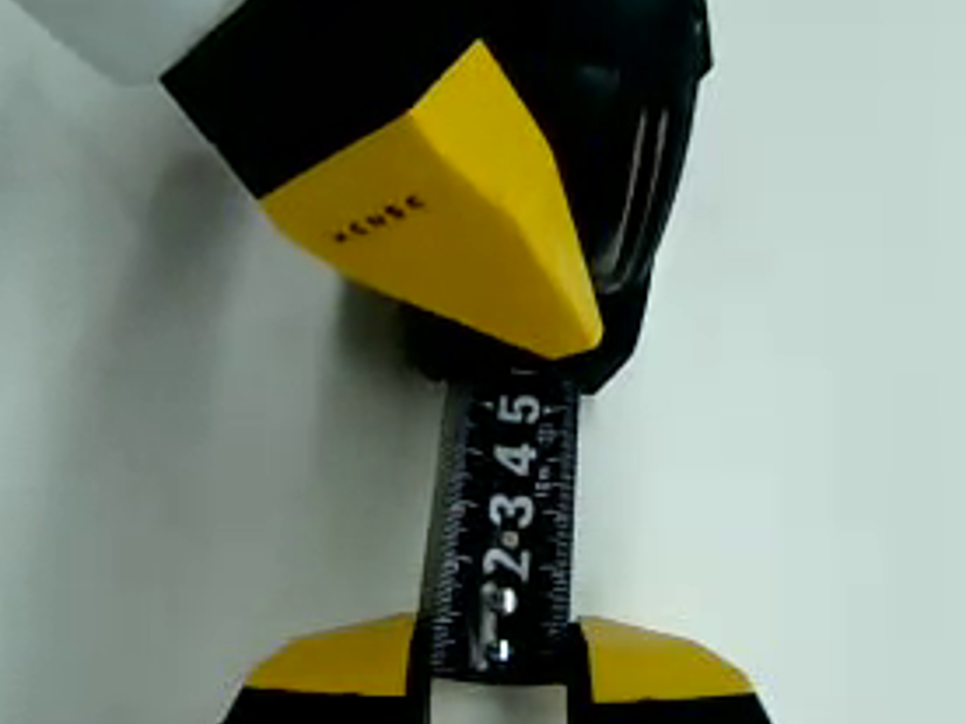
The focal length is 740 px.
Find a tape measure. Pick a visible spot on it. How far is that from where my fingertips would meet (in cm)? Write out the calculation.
Where the fingertips would meet: pixel (531, 611), depth ≈ 12.5 cm
Tape measure: pixel (502, 547), depth ≈ 11.4 cm
Forward = object depth - fingertip depth = 11.4 - 12.5 = -1.1 cm
Right of the fingertips ≈ -0.5 cm
Down from the fingertips ≈ -1.8 cm
Total distance = sqrt(forward^2 + right^2 + down^2) = sqrt((-1.1)^2 + (-0.5)^2 + (-1.8)^2) = 2.2 cm
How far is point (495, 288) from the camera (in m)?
0.09
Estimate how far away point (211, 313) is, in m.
0.16
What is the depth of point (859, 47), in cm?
20.9
